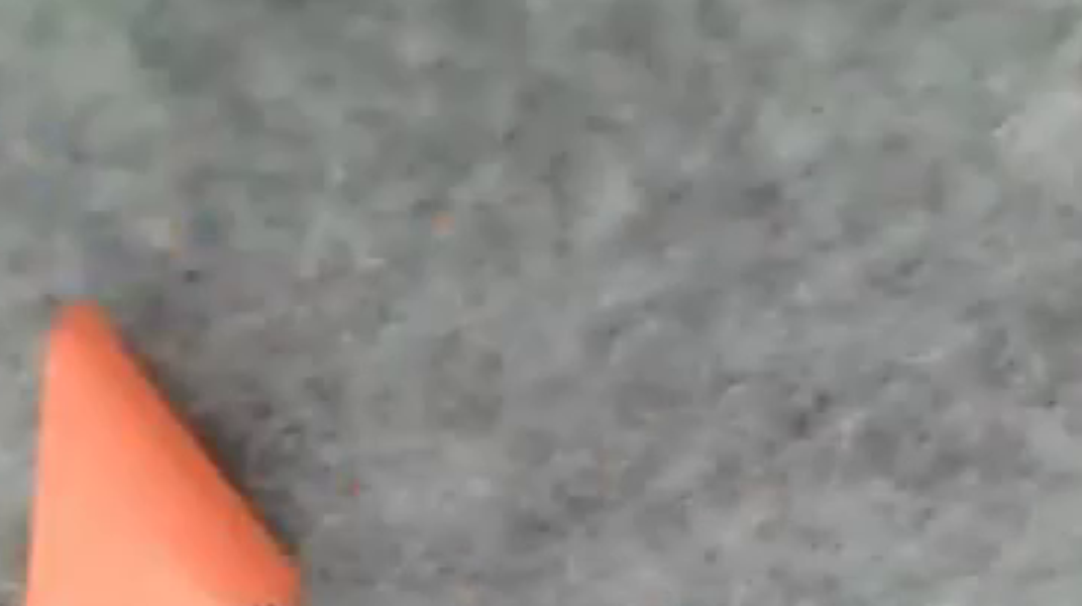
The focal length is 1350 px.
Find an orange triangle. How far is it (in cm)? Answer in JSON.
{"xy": [126, 539], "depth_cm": 12.9}
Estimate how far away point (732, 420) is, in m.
0.13
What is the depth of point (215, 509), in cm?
12.9
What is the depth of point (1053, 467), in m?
0.13
